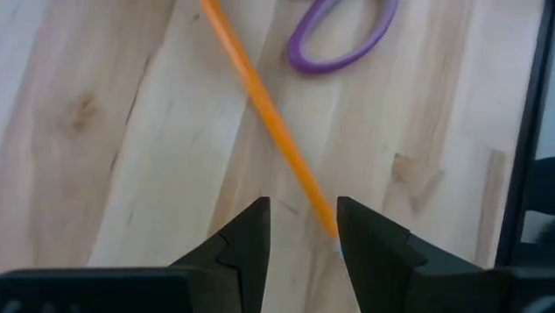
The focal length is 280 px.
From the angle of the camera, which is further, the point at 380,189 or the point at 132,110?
the point at 380,189

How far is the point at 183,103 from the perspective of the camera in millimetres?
129

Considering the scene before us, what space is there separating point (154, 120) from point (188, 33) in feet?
0.14

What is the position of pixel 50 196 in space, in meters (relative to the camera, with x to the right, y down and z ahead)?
(-0.091, 0.016, 0.113)

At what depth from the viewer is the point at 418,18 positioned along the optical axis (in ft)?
0.56

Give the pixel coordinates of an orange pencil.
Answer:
[268,109]

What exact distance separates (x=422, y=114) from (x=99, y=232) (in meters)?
0.18

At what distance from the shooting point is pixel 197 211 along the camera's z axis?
0.428 ft

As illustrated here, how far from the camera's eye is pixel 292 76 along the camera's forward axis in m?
0.15

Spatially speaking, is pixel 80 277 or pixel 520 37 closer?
pixel 80 277

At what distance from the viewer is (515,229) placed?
0.20 meters

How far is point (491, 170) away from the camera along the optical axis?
188 mm

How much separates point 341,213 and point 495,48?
0.600 feet

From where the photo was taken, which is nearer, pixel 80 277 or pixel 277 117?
pixel 80 277

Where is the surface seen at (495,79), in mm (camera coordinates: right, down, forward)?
(148, -53, 191)

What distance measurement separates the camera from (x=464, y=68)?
0.18 m

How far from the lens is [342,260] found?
0.15 metres
